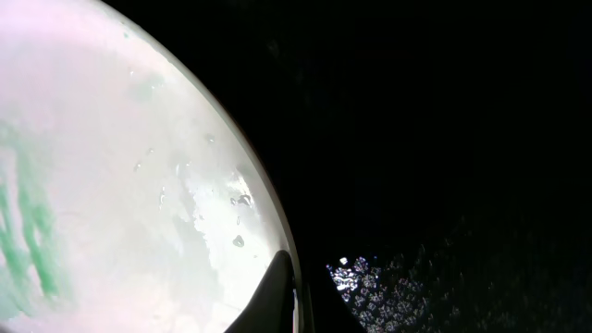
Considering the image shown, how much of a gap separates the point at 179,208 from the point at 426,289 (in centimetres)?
8.2

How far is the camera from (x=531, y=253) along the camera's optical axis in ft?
0.27

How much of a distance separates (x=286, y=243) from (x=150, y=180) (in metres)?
0.05

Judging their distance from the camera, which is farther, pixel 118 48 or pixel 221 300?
pixel 221 300

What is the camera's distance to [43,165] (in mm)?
106

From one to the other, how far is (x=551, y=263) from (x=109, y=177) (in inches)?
5.34

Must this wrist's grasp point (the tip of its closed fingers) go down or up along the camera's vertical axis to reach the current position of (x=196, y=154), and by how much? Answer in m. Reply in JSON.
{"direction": "up", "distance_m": 0.038}

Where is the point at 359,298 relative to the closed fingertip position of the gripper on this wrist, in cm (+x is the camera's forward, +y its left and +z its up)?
(0.4, -2.2, -0.9)

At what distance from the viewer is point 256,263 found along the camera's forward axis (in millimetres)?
98

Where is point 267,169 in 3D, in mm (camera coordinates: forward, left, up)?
(88, 7, -1)

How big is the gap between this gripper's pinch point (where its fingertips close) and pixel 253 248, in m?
0.01

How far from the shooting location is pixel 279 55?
0.260ft

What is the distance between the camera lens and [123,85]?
9.0 centimetres

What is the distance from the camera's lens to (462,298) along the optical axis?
91 millimetres

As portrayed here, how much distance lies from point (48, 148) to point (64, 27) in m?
0.04

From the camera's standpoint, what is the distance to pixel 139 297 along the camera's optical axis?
115 millimetres

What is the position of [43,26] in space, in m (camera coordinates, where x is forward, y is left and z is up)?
(0.089, 0.075, 0.042)

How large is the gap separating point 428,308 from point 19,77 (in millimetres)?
152

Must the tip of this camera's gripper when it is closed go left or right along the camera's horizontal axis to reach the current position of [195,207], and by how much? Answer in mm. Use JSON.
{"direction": "left", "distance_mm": 31}

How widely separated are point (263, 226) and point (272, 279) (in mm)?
23

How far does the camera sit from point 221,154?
0.291 feet

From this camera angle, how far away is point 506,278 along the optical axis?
0.280ft

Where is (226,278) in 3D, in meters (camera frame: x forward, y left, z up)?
(0.103, 0.023, -0.039)
